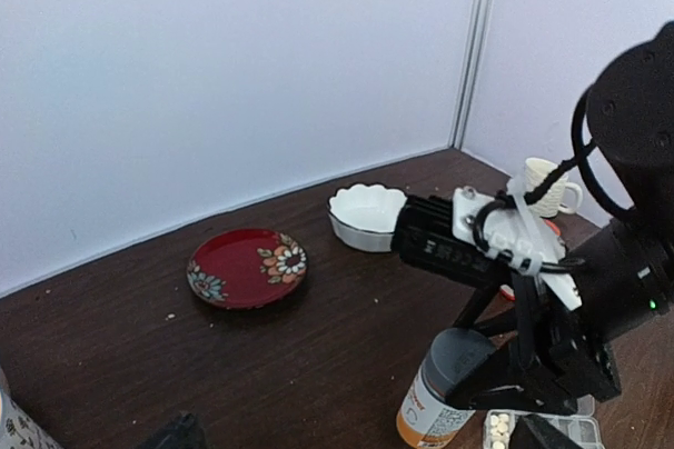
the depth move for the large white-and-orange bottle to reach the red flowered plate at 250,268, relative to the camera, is farther
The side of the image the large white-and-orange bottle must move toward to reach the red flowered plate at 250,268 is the left.
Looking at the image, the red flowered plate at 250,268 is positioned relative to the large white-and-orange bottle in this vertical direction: up.
